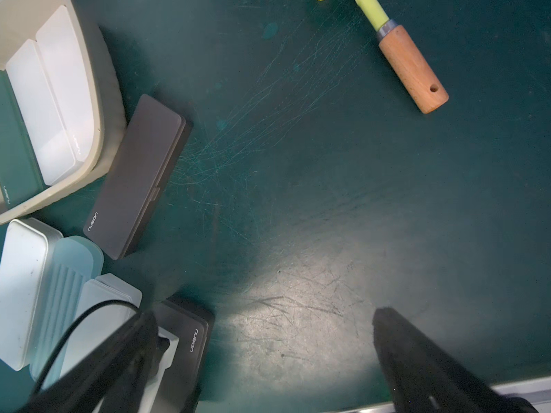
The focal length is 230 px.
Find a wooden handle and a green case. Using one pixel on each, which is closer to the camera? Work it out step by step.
Wooden handle: at (410, 66), depth ≈ 21.8 cm
Green case: at (4, 128), depth ≈ 34.5 cm
Comparison: 21.8 < 34.5
Answer: wooden handle
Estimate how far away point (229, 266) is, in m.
0.289
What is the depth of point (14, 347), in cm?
33.8
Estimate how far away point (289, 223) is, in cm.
27.0
